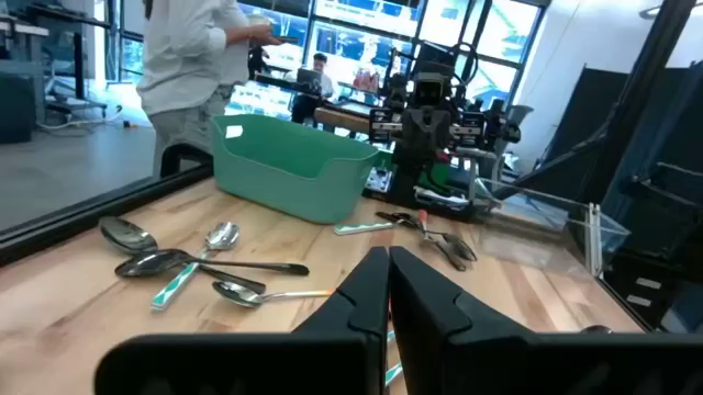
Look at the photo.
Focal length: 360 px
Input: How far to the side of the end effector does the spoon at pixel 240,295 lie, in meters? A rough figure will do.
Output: Should be 0.12 m left.
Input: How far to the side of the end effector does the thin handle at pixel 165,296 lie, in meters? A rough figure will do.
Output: Should be 0.19 m left.
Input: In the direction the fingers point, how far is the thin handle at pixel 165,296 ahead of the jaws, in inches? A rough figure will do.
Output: Still 7 in.
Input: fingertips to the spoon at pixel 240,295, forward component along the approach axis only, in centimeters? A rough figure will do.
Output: The spoon at pixel 240,295 is 20 cm ahead.
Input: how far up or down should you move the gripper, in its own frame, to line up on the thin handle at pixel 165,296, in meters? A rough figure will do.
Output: It's 0.14 m down in the gripper's frame.
